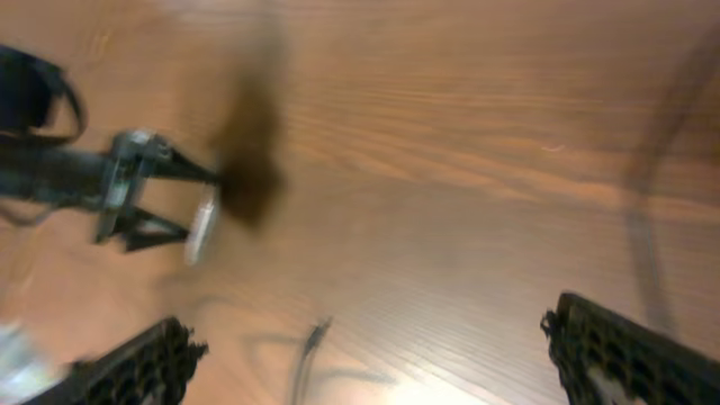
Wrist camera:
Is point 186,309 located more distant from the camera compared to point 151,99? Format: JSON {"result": false}
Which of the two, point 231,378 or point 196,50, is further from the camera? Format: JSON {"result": "point 196,50"}
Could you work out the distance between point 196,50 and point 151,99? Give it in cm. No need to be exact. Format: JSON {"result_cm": 13}
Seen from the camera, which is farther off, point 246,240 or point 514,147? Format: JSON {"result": "point 246,240"}
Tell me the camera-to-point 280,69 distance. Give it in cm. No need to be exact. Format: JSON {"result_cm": 48}
